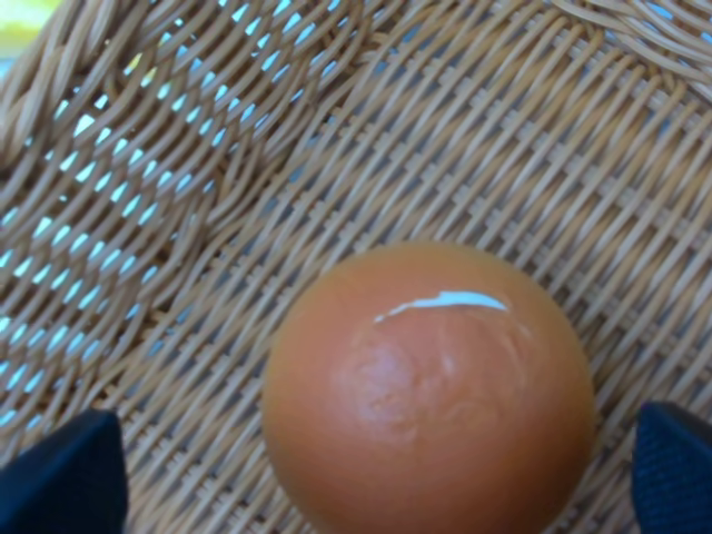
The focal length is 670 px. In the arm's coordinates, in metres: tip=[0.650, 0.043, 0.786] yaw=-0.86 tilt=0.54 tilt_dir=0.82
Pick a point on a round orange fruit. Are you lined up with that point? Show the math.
Round orange fruit: pixel (428, 389)
Going straight down, the gripper lands at: (380, 443)
Gap right in the image ≈ 0.008 m
Gap up in the image ≈ 0.009 m
Image right, in the arm's axes = (cos(yaw), sin(yaw)) = (cos(-0.86), sin(-0.86)) = (0.652, -0.758)
Image up, in the arm's axes = (-sin(yaw), cos(yaw)) = (0.758, 0.652)
Move = gap right × image right + gap up × image up = 0.008 × (0.652, -0.758) + 0.009 × (0.758, 0.652) = (0.012, 0.000) m
Target = tip + move = (0.650, 0.043) + (0.012, 0.000) = (0.662, 0.043) m
Length of the move = √(0.012² + 0.000²) = 0.012 m
Lined up (within 0.02 m)? 0.012 < 0.02, so yes
